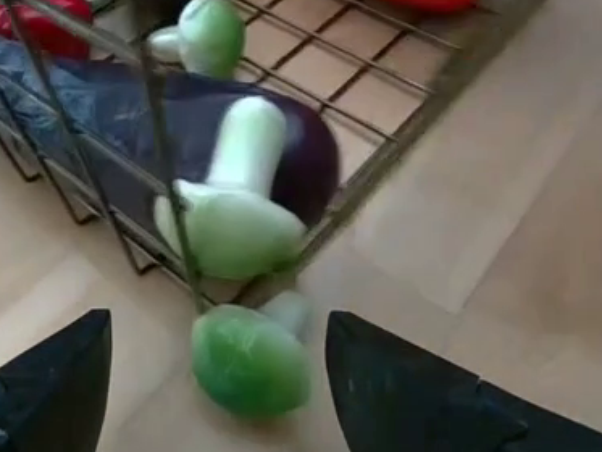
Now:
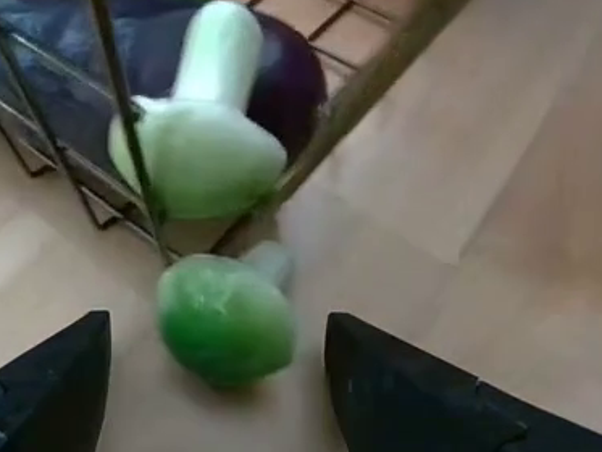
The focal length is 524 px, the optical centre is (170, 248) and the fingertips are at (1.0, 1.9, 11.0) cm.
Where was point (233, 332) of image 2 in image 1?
[256, 372]
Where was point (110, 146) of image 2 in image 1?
[155, 215]
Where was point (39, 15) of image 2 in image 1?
[93, 92]
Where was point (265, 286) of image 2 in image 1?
[284, 335]
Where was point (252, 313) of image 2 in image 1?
[272, 358]
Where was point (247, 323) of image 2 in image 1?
[268, 366]
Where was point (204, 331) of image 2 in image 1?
[230, 370]
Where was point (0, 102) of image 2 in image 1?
[61, 168]
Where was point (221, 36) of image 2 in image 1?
[251, 130]
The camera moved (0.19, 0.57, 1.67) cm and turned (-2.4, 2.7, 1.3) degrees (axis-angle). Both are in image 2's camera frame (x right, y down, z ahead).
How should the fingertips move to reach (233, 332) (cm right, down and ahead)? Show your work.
In image 1: (256, 372)
Lens distortion: small
With the camera's turn undone = (256, 372) rotated by (2.4, -2.7, -1.3) degrees = (233, 347)
Shift in y = 347 − 332 = 15 px
Pixels from centre = 347 − 248 = 99 px
Depth = (focal length × move down − pixels from centre × move ahead) ÷ shift = (524 × 0.57 − 99 × 1.67) ÷ 15 = (298.68 − 165.33) ÷ 15 = 133.35 ÷ 15 = 8.9 cm
Right of the camera = (x − centre x) × depth ÷ focal length = (233 − 170) × 8.9 ÷ 524 = 1.1 cm
Down from the camera = (y − centre y) × depth ÷ focal length = (332 − 248) × 8.9 ÷ 524 = 1.4 cm
From the fingertips = (right, down, depth) − fingertips = (1.1, 1.4, 8.9) − (1.0, 1.9, 11.0) = (0.1, -0.5, -2.1) cm
Between the fingers? maybe
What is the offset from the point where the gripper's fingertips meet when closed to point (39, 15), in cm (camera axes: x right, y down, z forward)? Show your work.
In image 1: (93, 92)
Lens distortion: small
With the camera's turn undone = (93, 92) rotated by (2.4, -2.7, -1.3) degrees = (62, 68)
Shift in y = 68 − 15 = 53 px
Pixels from centre = 68 − 248 = -180 px
Depth = (focal length × move down − pixels from centre × move ahead) ÷ shift = (524 × 0.57 − (-180) × 1.67) ÷ 53 = (298.68 − (-300.6)) ÷ 53 = 599.28 ÷ 53 = 11.3 cm
Right of the camera = (x − centre x) × depth ÷ focal length = (39 − 170) × 11.3 ÷ 524 = -2.8 cm
Down from the camera = (y − centre y) × depth ÷ focal length = (15 − 248) × 11.3 ÷ 524 = -5.0 cm
From the fingertips = (right, down, depth) − fingertips = (-2.8, -5.0, 11.3) − (1.0, 1.9, 11.0) = (-3.8, -6.9, 0.3) cm
Between the fingers? no
